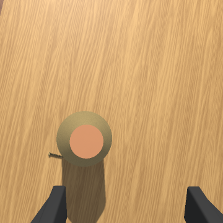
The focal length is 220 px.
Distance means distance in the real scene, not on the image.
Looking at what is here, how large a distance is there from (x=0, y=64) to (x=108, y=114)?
16.9 centimetres

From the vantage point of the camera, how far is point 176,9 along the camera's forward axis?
0.360m

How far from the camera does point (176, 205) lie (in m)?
0.341

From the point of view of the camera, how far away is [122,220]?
32.6 centimetres

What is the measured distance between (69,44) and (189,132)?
232 mm

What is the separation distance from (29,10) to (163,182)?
1.068ft

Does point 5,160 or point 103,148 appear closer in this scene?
point 103,148

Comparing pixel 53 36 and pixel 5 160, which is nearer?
pixel 5 160

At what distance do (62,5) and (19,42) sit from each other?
84 millimetres

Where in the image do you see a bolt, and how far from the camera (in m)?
(58,155), 0.313 m

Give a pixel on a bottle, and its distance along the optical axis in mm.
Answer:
[84,139], 196 mm

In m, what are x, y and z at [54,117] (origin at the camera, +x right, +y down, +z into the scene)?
(-0.082, 0.009, 0.319)

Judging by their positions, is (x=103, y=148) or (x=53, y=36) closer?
(x=103, y=148)

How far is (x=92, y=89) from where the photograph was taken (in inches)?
12.99

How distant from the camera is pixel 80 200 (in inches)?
12.53

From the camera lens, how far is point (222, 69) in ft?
1.204

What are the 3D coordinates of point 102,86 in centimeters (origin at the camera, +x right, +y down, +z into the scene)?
(-1.4, -3.8, 33.3)

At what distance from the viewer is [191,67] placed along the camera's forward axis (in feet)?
1.175

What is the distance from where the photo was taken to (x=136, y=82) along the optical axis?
34.2cm
